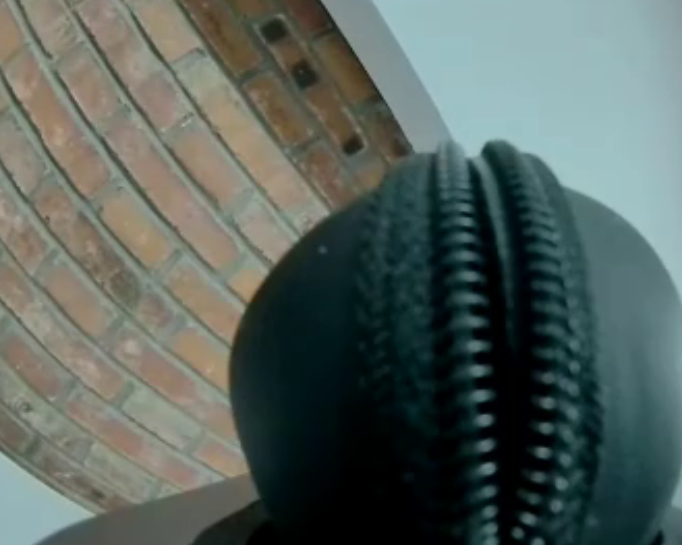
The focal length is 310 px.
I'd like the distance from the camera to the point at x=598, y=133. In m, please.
0.434
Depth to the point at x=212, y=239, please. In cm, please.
42.4
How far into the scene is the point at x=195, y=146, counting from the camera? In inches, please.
15.8
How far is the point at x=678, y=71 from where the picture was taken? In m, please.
0.549
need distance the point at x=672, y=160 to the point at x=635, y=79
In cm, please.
35.7
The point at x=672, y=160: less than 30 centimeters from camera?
no
